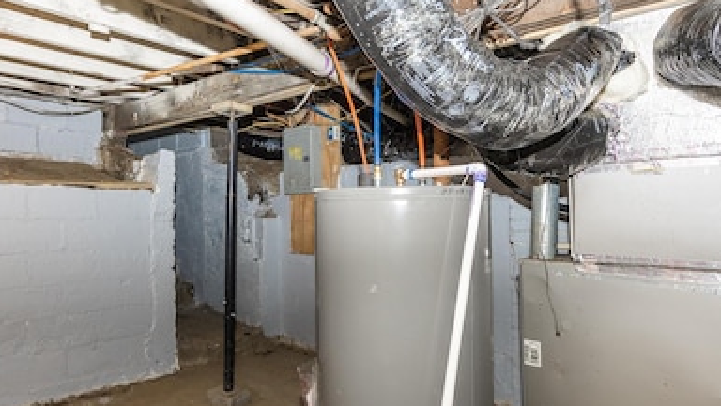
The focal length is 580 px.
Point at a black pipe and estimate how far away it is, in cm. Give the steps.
Location: (230, 260)
Endpoints: (226, 391), (231, 113)
Size in pixels = √((231 - 226)² + (391 - 113)²) = 278 px
Physical size ≈ 172.4 cm
Depth = focal length · physical size / size in pixels = 580 · 172.4 / 278 = 359.7 cm
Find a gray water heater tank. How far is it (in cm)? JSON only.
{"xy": [404, 401], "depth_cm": 186.7}
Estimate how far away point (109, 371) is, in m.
3.94
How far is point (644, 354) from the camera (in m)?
2.17
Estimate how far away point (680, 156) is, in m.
2.07
